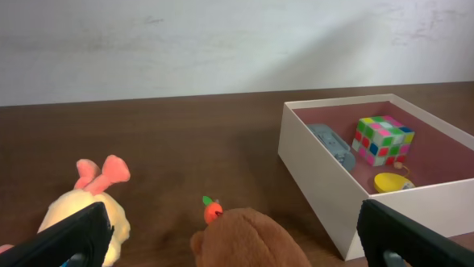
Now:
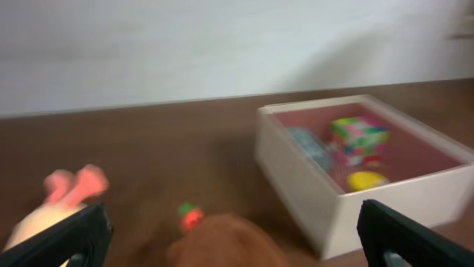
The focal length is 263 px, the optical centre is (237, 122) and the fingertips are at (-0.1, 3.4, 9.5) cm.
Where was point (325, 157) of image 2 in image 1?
[347, 157]
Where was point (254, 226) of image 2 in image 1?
[274, 222]
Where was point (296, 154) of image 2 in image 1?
[320, 151]
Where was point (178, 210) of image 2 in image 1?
[201, 201]
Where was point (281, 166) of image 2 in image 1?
[303, 163]
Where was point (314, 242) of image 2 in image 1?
[338, 241]
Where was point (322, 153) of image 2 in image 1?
[344, 152]
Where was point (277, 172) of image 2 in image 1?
[298, 169]
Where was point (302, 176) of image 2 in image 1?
[326, 174]
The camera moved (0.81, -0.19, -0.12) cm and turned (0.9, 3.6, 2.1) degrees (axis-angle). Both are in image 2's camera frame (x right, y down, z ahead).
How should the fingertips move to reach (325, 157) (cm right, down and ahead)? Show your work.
Same point in image 1: (347, 157)
Lens distortion: small
With the camera's turn undone = (347, 157) rotated by (-0.9, -3.6, -2.1) degrees = (330, 157)
Disparity in x = 330 - 325 = 5 px, too small to triangulate
Depth ~ 33.5 cm
Right of the camera = (x - centre x) * depth / focal length = (325 - 237) * 33.5 / 263 = 11.2 cm
Down from the camera = (y - centre y) * depth / focal length = (157 - 122) * 33.5 / 263 = 4.5 cm
Offset = (right, down, depth) - fingertips = (11.2, 4.5, 33.5) - (-0.1, 3.4, 9.5) = (11.3, 1.1, 24.0) cm
Between the fingers? no
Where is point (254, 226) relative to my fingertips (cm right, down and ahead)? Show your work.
Same point in image 1: (274, 222)
Lens distortion: small
With the camera's turn undone = (274, 222) rotated by (-0.9, -3.6, -2.1) degrees = (261, 225)
Disparity in x = 261 - 254 = 7 px, too small to triangulate
Depth ~ 31.2 cm
Right of the camera = (x - centre x) * depth / focal length = (254 - 237) * 31.2 / 263 = 2.0 cm
Down from the camera = (y - centre y) * depth / focal length = (226 - 122) * 31.2 / 263 = 12.3 cm
Offset = (right, down, depth) - fingertips = (2.0, 12.3, 31.2) - (-0.1, 3.4, 9.5) = (2.1, 8.9, 21.7) cm
Between the fingers? no
